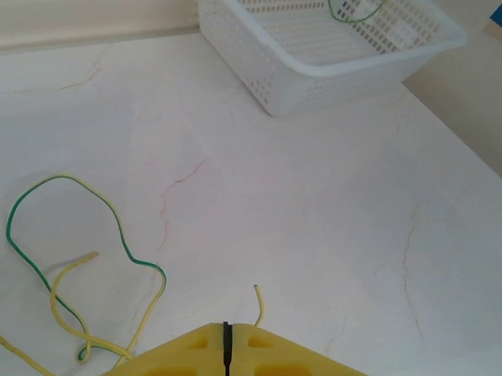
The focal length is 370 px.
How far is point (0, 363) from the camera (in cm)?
25.3
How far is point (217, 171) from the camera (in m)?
0.399
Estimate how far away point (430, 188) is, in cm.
47.9
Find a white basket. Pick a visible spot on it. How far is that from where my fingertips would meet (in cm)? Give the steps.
Where the fingertips would meet: pixel (229, 344), depth: about 9.4 cm
White basket: pixel (308, 68), depth: about 36.6 cm
Forward = object depth - fingertip depth = 36.6 - 9.4 = 27.2 cm
Right of the fingertips: about 8.2 cm
Down from the fingertips: about -17.2 cm
Distance = sqrt(forward^2 + right^2 + down^2) = sqrt(27.2^2 + 8.2^2 + (-17.2)^2) = 33.2 cm
